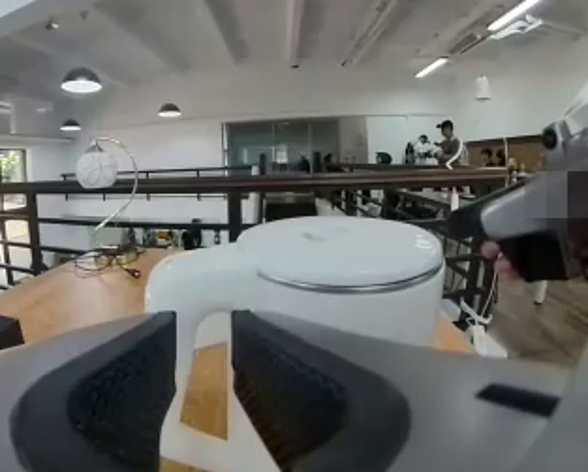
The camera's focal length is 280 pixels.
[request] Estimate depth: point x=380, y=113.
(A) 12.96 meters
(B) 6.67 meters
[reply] (B) 6.67 meters
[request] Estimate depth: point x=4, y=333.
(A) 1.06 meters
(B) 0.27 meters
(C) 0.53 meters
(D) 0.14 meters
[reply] (B) 0.27 meters
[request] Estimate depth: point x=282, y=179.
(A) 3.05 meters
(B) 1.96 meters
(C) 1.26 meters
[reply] (C) 1.26 meters
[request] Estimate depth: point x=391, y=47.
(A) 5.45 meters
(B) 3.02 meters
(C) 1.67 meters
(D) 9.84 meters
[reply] (A) 5.45 meters
